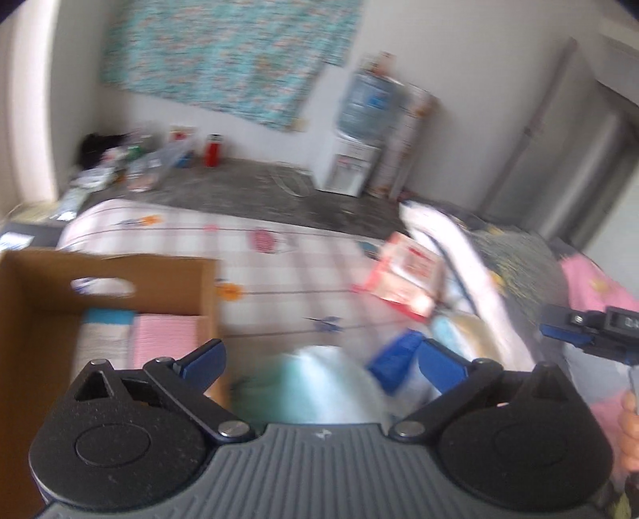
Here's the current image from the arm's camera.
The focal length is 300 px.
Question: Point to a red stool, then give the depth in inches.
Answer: No red stool in this image

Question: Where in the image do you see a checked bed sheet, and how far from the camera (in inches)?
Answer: (304,280), 19.0 inches

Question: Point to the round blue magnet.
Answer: Can't see any round blue magnet

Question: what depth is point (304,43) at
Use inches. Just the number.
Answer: 49.3

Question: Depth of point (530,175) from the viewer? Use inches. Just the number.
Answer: 82.2

